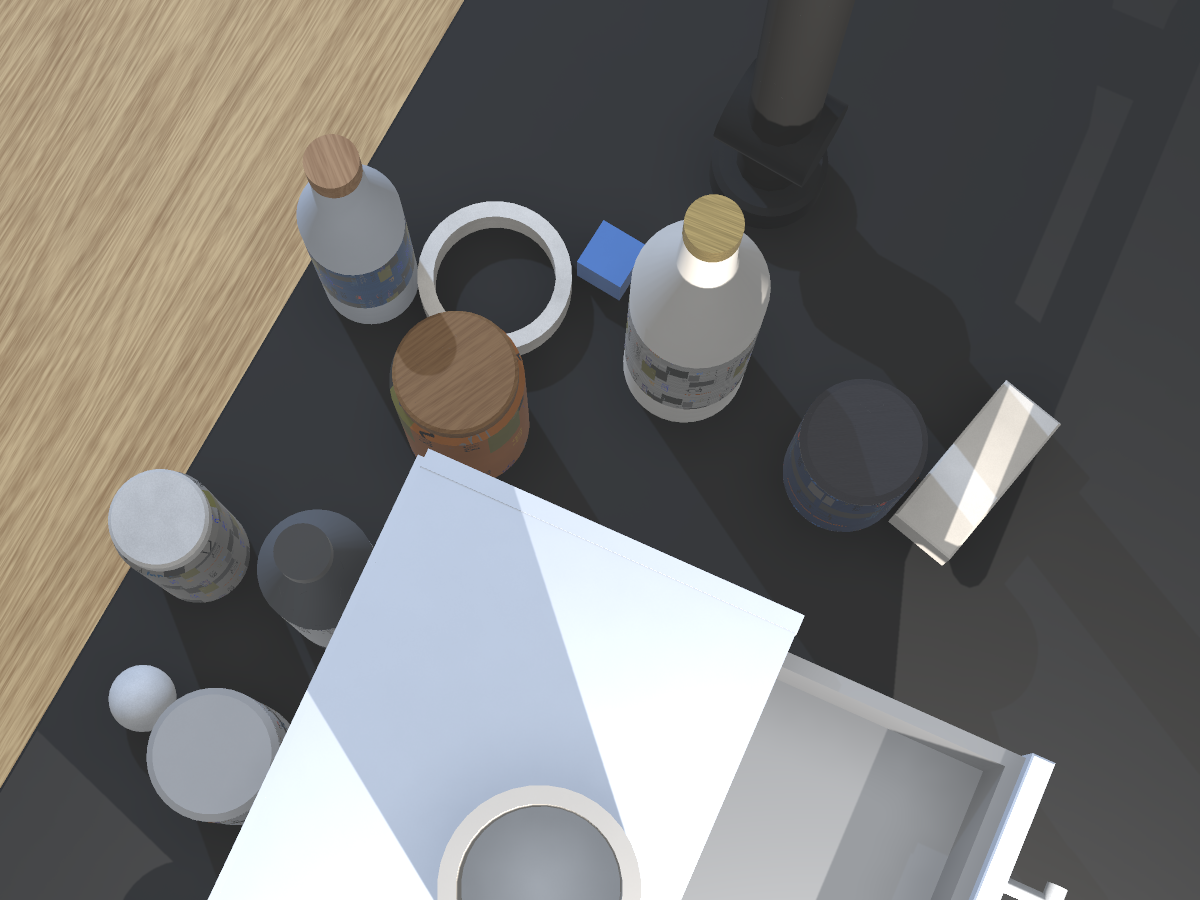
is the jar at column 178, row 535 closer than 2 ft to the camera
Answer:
No.
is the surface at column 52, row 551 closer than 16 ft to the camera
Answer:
Yes.
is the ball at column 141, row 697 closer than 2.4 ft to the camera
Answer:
No.
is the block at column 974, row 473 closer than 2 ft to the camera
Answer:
No.
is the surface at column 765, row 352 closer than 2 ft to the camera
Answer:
No.
